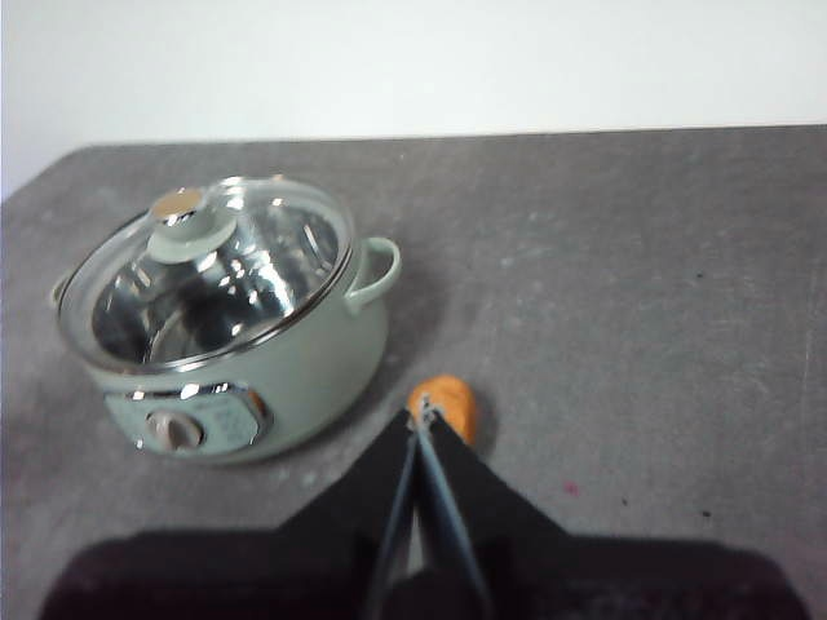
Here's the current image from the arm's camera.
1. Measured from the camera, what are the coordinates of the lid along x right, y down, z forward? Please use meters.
(-0.208, -0.029, 0.554)
